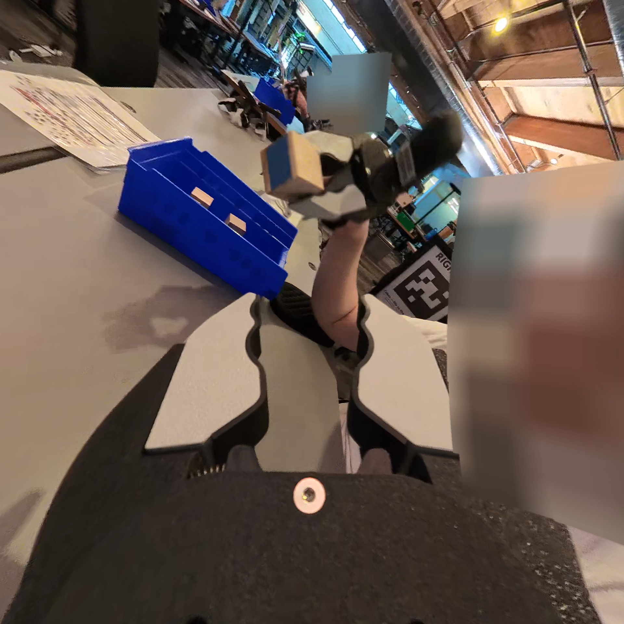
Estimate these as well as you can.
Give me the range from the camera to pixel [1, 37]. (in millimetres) 1570 mm
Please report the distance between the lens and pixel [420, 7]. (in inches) 167.7 in
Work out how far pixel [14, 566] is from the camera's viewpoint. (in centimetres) 17.1 cm
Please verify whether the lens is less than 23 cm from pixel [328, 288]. No
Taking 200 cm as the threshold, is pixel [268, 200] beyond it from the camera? No
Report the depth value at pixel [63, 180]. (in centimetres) 37.8 cm
